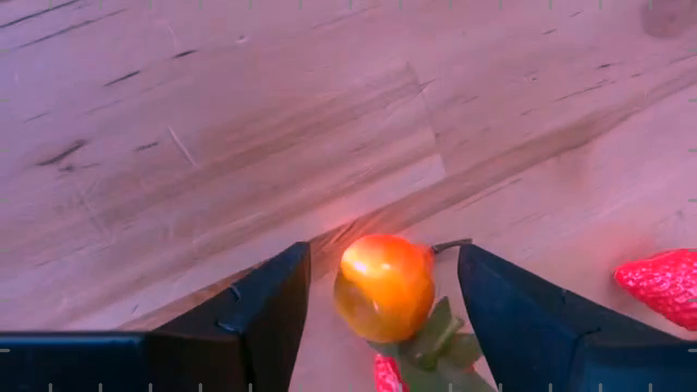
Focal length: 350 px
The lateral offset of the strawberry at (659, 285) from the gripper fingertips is 0.11 m to the right.
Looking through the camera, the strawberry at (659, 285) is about 0.14 m away.
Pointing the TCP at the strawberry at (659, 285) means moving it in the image down.
